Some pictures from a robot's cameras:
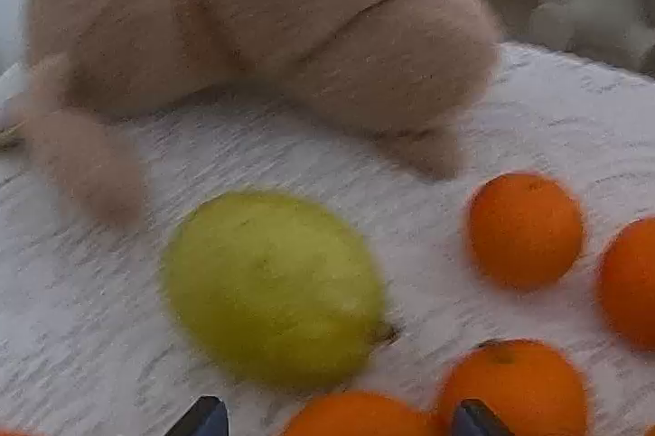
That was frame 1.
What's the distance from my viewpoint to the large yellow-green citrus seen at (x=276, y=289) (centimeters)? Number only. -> 17.7
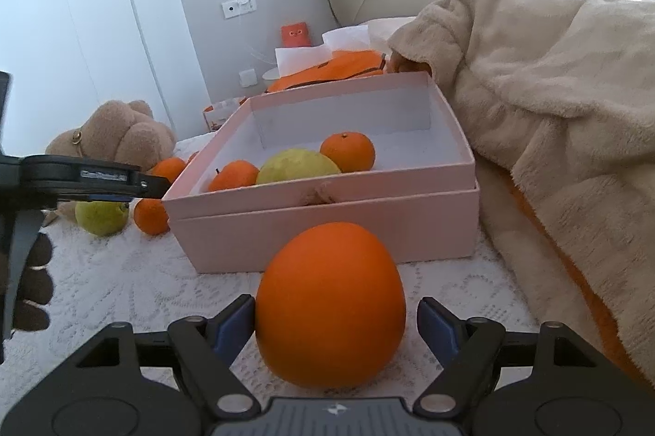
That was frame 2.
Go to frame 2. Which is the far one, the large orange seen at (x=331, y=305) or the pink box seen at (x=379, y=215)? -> pink box
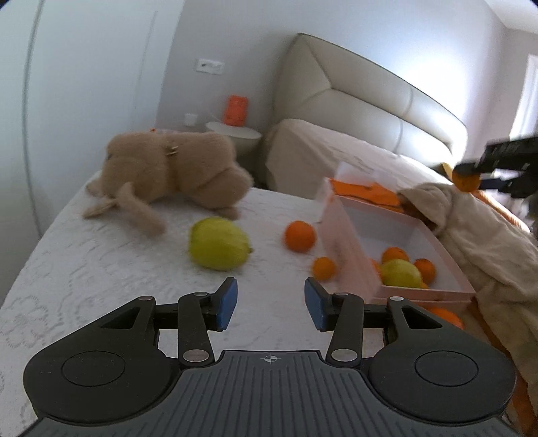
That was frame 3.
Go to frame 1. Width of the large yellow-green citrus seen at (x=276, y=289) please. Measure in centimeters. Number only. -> 6.8
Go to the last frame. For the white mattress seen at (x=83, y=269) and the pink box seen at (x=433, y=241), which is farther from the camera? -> pink box
